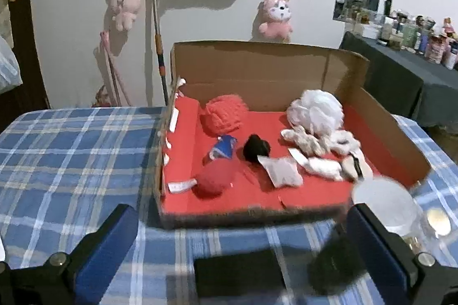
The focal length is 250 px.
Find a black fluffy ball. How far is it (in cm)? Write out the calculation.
Location: (255, 147)
Opposite edges: (248, 161), (262, 140)
Apparent size = sqrt((262 - 248)^2 + (161 - 140)^2) = 25 px
Real size: about 3.7 cm
Distance = focal length * real size / apparent size = 250 * 3.7 / 25 = 37.0 cm
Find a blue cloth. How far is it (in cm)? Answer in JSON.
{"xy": [51, 177], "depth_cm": 30.3}
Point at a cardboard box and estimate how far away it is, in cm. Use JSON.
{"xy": [269, 75], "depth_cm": 45.5}
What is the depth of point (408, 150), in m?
0.327
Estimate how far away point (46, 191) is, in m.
0.280
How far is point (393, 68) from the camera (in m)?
0.902
